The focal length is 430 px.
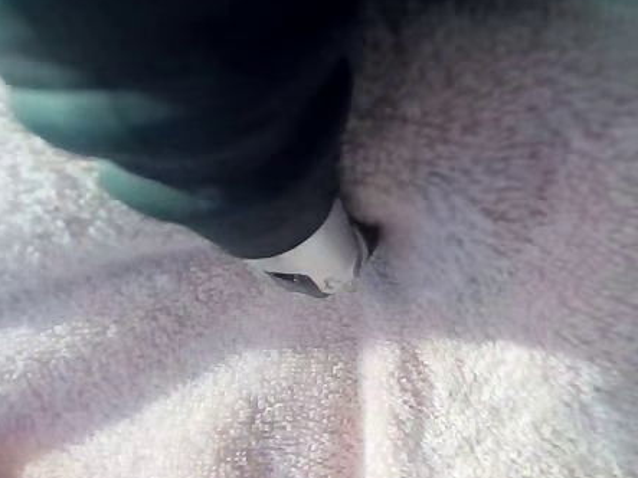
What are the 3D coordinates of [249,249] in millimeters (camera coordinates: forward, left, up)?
(73, 11, -2)

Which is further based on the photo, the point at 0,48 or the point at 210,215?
the point at 210,215

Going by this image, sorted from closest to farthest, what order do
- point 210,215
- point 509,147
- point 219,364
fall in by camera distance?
1. point 210,215
2. point 509,147
3. point 219,364

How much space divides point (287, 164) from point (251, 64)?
1.6 cm

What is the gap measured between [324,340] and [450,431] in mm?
35

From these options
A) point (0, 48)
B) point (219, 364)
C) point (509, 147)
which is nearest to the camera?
point (0, 48)

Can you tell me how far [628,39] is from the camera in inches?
3.86

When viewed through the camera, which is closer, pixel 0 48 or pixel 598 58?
pixel 0 48

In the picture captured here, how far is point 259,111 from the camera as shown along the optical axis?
0.170 feet

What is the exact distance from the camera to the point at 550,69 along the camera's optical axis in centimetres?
9.5

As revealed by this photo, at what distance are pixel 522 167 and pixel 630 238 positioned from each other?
0.100 ft

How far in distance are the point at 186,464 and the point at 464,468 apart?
65 mm

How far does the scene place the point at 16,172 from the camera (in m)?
0.100

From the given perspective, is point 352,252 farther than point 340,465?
No

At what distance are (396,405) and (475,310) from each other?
0.029m

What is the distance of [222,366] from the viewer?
0.110 metres

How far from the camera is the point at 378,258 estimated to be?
10.0 cm

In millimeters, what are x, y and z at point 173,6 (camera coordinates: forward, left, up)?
(40, 13, 21)

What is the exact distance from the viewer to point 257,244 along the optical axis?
72 millimetres

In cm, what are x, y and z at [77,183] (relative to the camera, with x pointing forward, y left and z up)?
(9.9, 5.2, 1.2)

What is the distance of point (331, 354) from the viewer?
0.108 meters

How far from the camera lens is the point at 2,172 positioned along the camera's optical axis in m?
0.100
